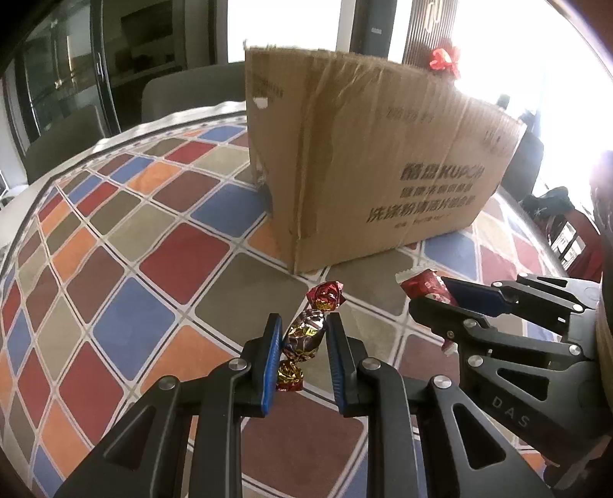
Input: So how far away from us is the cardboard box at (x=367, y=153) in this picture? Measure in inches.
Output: I'd say 4.3 inches.
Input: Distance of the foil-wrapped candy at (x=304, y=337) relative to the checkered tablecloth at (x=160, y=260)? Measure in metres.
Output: Roughly 0.156 metres in a straight line.
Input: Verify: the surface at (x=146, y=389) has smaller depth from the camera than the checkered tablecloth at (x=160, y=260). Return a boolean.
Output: True
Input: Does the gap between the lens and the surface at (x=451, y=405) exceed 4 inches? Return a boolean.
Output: False
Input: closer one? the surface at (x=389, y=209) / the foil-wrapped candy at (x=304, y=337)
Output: The foil-wrapped candy at (x=304, y=337) is in front.
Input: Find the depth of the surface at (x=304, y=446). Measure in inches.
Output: 4.2 inches, roughly.
